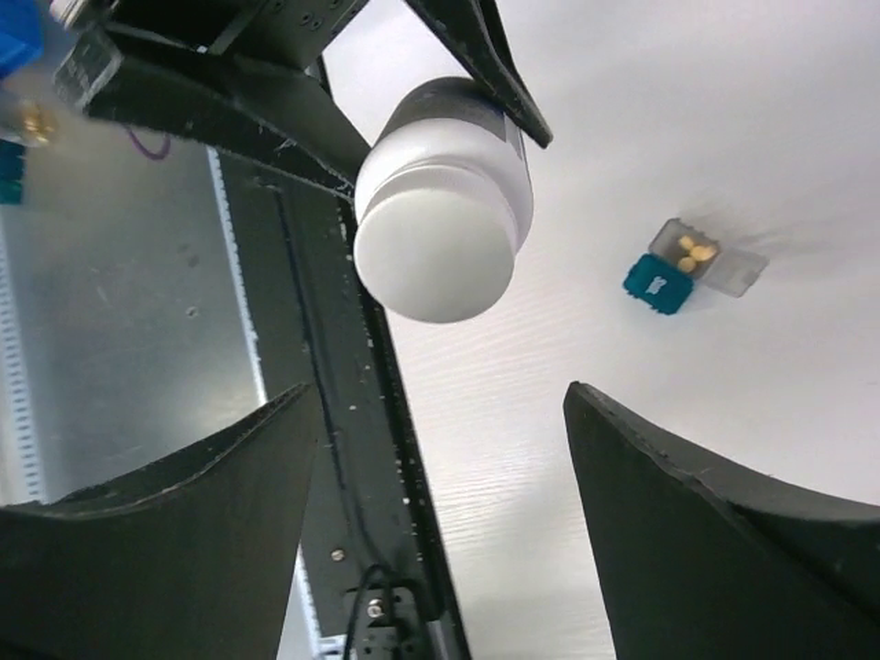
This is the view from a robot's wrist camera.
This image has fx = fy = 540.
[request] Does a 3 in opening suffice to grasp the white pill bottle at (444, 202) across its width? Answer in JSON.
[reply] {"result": true}
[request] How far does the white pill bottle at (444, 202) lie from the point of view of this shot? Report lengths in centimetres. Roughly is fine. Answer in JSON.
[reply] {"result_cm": 12}
